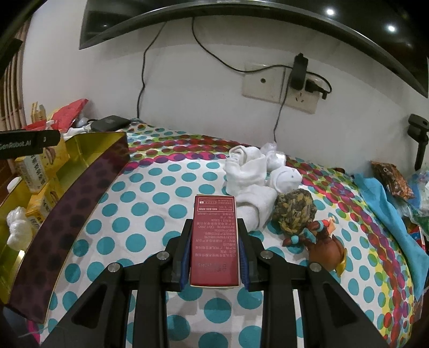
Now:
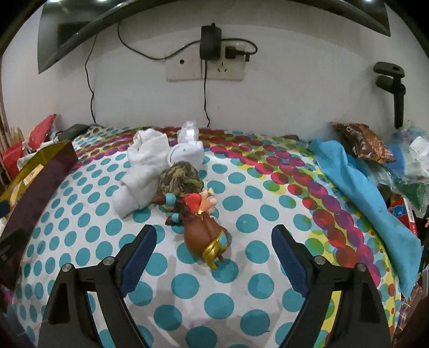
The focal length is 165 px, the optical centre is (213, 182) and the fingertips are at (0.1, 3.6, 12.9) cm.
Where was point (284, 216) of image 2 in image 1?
[354, 237]
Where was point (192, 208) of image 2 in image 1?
[328, 232]
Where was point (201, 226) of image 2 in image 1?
[336, 246]
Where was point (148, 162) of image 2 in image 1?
[254, 181]
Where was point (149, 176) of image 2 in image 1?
[272, 199]
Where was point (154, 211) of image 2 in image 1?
[266, 232]
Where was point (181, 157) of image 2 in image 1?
[288, 182]
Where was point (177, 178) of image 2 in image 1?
[309, 206]
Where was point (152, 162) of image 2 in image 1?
[257, 182]
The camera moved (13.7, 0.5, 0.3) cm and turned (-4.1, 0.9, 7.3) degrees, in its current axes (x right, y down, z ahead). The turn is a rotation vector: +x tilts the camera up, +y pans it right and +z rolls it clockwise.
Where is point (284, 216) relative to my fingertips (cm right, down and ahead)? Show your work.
Same point in image 1: (354, 237)
Lens distortion: too large to triangulate
Depth by eye ≈ 17.7 cm
Right of the camera ≈ 8.2 cm
Down from the camera ≈ 4.0 cm
From the fingertips = (right, down, depth) - fingertips = (8.2, 4.0, 17.7) - (0.1, 3.6, 12.9) = (8.1, 0.4, 4.8) cm
Between the fingers? no
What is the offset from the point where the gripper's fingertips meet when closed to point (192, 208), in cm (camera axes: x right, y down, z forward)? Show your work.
Same point in image 1: (328, 232)
Lens distortion: too large to triangulate
Depth by eye ≈ 13.4 cm
Right of the camera = (x - centre x) × depth / focal length = (192 - 213) × 13.4 / 165 = -1.7 cm
Down from the camera = (y - centre y) × depth / focal length = (208 - 182) × 13.4 / 165 = 2.1 cm
From the fingertips = (right, down, depth) - fingertips = (-1.7, 2.1, 13.4) - (0.1, 3.6, 12.9) = (-1.8, -1.5, 0.5) cm
Between the fingers? maybe
